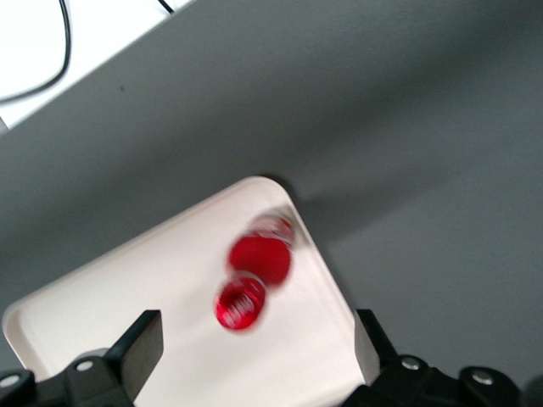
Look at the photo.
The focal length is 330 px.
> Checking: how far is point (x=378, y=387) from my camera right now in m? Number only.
0.085
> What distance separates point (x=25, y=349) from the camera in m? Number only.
0.385
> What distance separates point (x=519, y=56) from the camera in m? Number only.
0.311
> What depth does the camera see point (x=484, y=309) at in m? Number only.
0.344
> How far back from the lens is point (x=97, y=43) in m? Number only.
0.341
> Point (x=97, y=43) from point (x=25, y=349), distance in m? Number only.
0.362
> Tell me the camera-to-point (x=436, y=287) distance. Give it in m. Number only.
0.344
